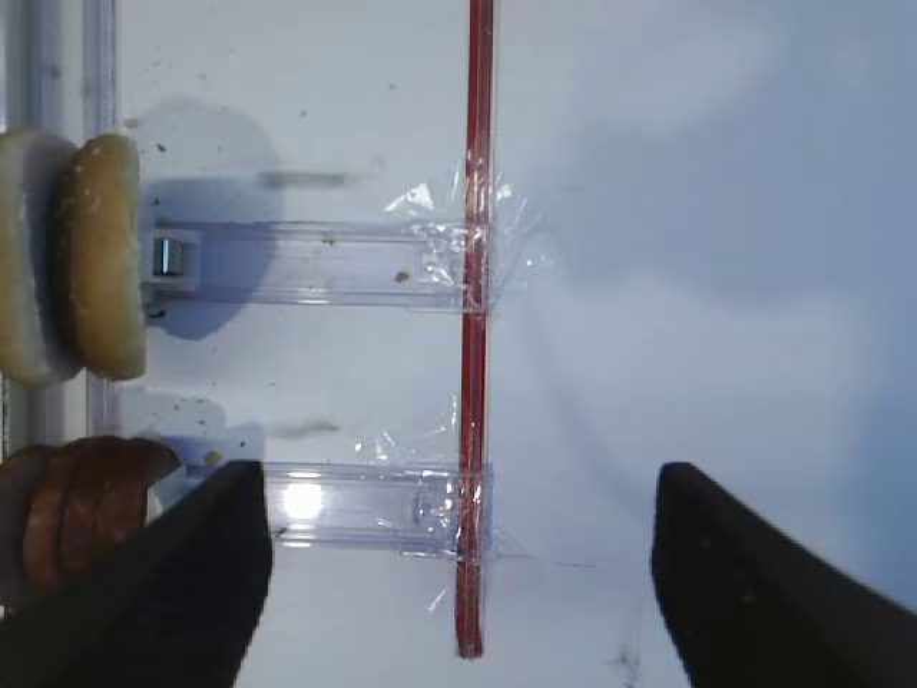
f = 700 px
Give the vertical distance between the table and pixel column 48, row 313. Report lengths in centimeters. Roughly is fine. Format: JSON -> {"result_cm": 8}
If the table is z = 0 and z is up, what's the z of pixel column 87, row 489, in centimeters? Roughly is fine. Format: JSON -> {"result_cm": 6}
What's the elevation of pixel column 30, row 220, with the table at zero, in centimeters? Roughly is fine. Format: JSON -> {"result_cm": 9}
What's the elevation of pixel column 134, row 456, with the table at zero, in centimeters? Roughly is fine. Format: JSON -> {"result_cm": 4}
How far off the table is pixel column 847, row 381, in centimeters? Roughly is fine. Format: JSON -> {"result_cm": 0}
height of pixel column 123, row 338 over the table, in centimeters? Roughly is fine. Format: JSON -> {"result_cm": 7}
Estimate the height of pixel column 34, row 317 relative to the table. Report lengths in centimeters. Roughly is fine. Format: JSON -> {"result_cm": 9}
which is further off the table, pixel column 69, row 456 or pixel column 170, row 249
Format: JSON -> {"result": "pixel column 69, row 456"}
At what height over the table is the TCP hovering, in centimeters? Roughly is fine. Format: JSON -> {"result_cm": 19}
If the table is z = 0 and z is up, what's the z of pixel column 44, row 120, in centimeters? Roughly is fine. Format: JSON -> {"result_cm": 0}
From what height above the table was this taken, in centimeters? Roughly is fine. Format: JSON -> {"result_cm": 30}
